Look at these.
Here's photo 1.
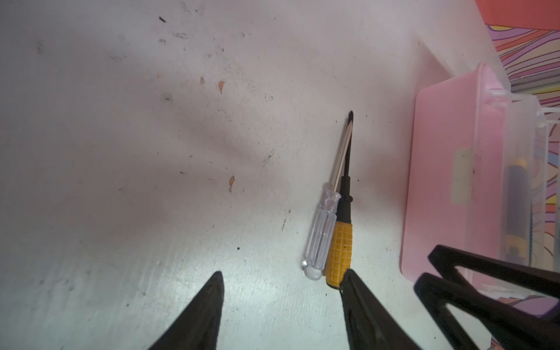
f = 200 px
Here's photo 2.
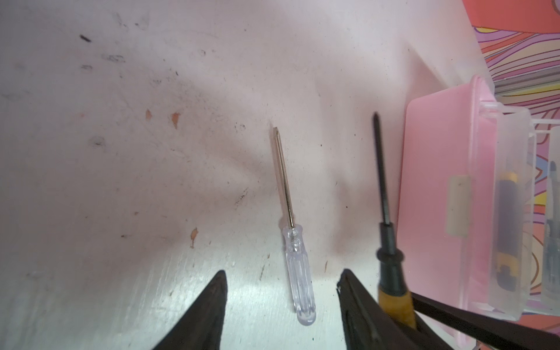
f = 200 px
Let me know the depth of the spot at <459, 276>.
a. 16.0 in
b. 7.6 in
b
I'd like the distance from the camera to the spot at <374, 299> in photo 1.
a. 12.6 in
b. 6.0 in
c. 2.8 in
c
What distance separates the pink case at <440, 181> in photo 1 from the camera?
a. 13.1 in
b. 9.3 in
b
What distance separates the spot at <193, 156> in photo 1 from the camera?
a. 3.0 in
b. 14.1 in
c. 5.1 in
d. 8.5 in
c
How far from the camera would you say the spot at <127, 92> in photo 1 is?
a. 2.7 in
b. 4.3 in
b
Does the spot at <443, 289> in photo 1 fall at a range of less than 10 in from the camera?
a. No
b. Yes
b
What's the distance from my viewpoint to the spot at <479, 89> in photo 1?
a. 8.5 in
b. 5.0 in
a
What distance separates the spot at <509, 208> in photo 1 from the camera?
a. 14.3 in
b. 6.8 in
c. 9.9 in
c
